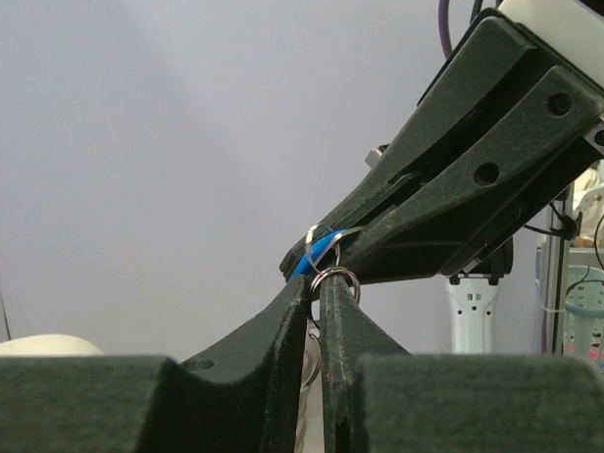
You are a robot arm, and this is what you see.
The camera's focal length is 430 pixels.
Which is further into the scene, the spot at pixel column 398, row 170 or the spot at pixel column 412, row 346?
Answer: spot at pixel column 412, row 346
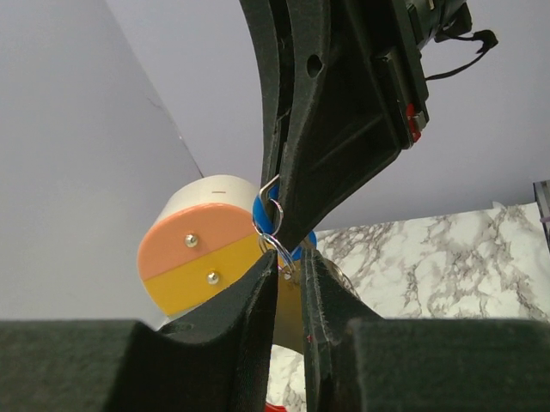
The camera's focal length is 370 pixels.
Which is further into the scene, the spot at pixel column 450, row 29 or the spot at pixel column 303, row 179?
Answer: spot at pixel column 450, row 29
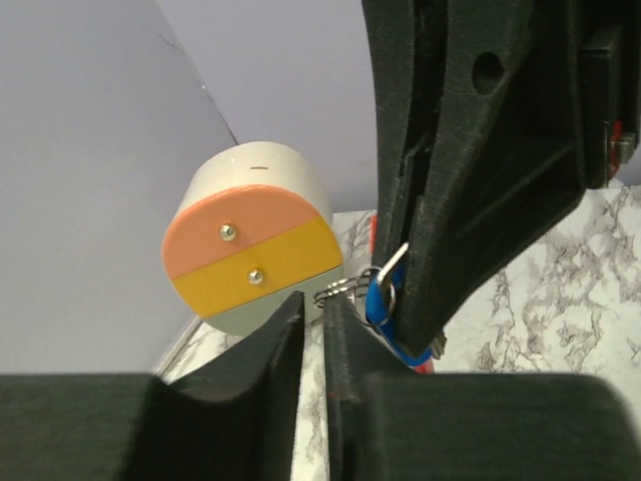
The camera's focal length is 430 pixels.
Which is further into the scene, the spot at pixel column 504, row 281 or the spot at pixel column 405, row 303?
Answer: spot at pixel column 504, row 281
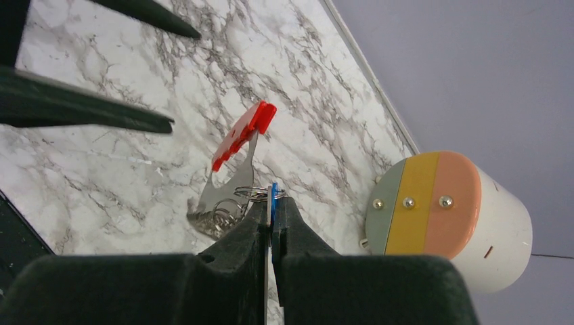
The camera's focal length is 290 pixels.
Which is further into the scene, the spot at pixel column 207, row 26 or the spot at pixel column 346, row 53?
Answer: spot at pixel column 346, row 53
